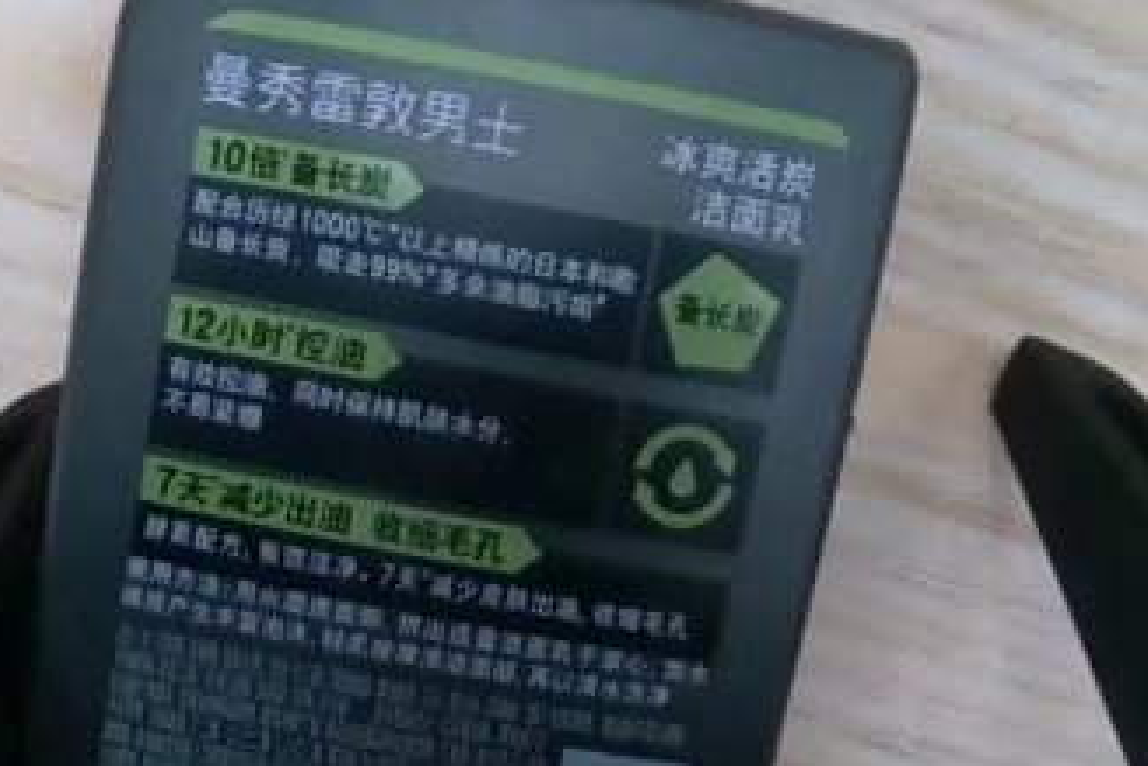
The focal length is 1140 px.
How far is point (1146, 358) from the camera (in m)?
0.131
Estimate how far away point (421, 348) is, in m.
0.079
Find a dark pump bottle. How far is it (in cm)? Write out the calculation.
Location: (498, 190)
Edge pixels: (69, 381), (831, 493)
Size in the image = √((831 - 69)² + (493 - 381)²) = 770 px
Physical size ≈ 5.7 cm
Depth = focal length × physical size / size in the image = 1140 × 5.7 / 770 = 8.4 cm
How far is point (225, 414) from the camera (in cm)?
8.4
